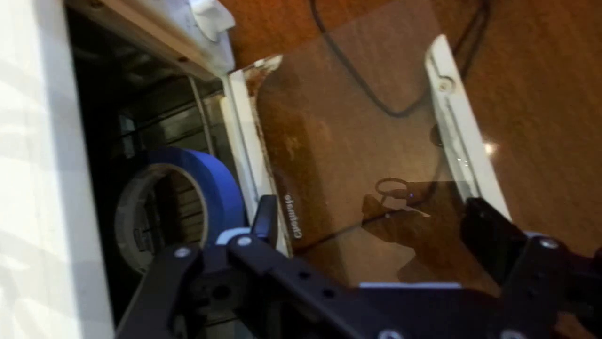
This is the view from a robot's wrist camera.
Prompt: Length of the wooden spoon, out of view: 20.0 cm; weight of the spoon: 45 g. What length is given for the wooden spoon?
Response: 20.0 cm

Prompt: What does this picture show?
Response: A close view past dark gripper fingers shows a small open white appliance with a clear door panel, a roll of blue tape on a wire rack inside, and a brown wooden surface with a dark cable.

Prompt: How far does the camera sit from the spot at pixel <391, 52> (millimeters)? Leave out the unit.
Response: 302

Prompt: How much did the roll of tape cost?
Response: The photo doesn't show what the roll of tape cost, so I can't tell.

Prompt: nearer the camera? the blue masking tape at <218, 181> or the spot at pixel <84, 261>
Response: spot at pixel <84, 261>

